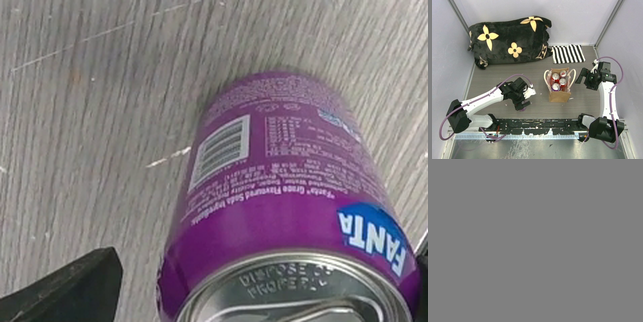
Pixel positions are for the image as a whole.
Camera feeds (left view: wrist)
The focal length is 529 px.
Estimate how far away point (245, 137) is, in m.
0.14
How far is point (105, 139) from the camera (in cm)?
21.4
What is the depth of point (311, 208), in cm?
11.2
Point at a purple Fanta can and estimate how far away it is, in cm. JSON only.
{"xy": [285, 267], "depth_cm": 10.7}
